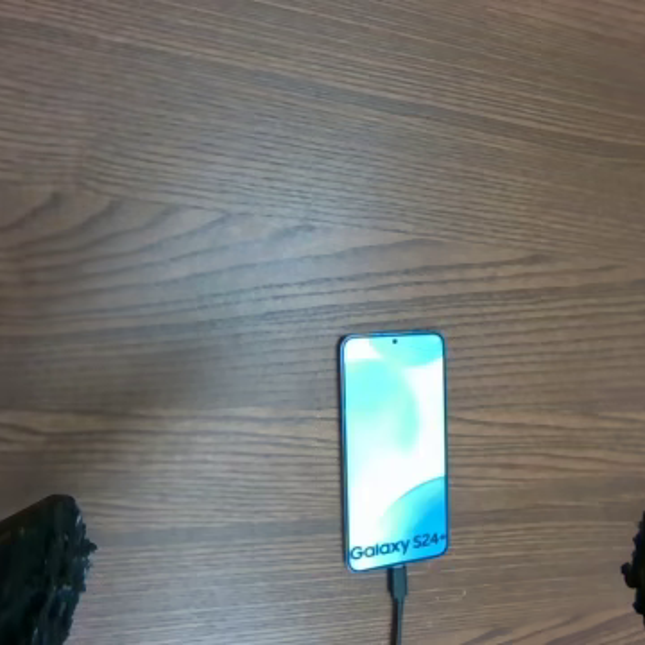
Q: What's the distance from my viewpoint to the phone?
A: roughly 0.392 m
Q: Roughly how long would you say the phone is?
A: roughly 0.157 m
